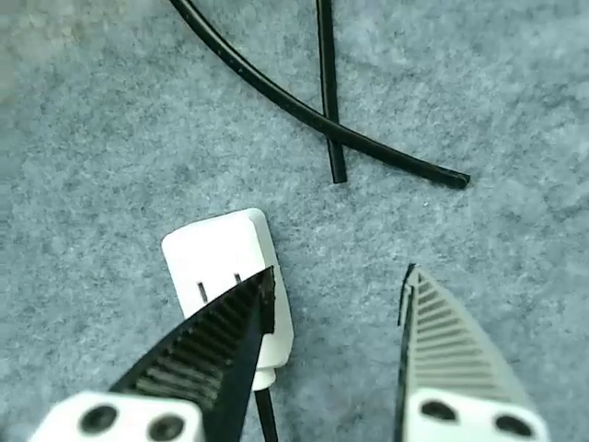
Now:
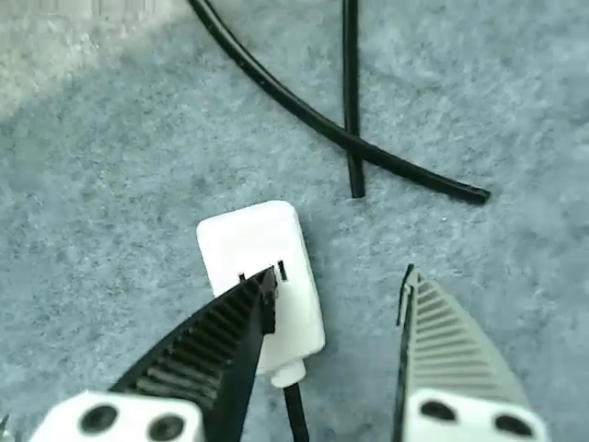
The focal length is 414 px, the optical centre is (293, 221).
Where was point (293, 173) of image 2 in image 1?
[274, 161]
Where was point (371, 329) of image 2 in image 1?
[358, 316]
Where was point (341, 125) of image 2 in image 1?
[321, 112]
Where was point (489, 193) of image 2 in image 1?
[469, 177]
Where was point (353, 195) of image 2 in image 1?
[335, 181]
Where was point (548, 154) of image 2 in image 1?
[526, 137]
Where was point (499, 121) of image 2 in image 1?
[473, 105]
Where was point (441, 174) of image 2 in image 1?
[422, 159]
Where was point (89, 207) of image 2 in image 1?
[73, 197]
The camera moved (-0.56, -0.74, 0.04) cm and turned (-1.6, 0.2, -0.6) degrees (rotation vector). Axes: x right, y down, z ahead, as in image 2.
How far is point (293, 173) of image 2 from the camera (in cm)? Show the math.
In image 1: (274, 161)
Lens distortion: small
Corrected for the turn = (274, 161) rotated by (1.6, -0.2, 0.6) degrees = (273, 149)
Disparity in y = 149 - 173 = -24 px
Pixels from centre = 149 - 221 = -72 px
Depth = (focal length * move down - pixels from centre * move ahead) / disparity = (414 * (-0.74) - (-72) * 0.04) / (-24) = (-306.36 - (-2.88)) / (-24) = -303.48 / (-24) = 12.6 cm
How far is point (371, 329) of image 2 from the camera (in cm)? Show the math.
In image 1: (358, 316)
Lens distortion: small
Corrected for the turn = (358, 316) rotated by (1.6, -0.2, 0.6) degrees = (355, 305)
Disparity in y = 305 - 329 = -24 px
Pixels from centre = 305 - 221 = 84 px
Depth = (focal length * move down - pixels from centre * move ahead) / disparity = (414 * (-0.74) - 84 * 0.04) / (-24) = (-306.36 - 3.36) / (-24) = -309.72 / (-24) = 12.9 cm
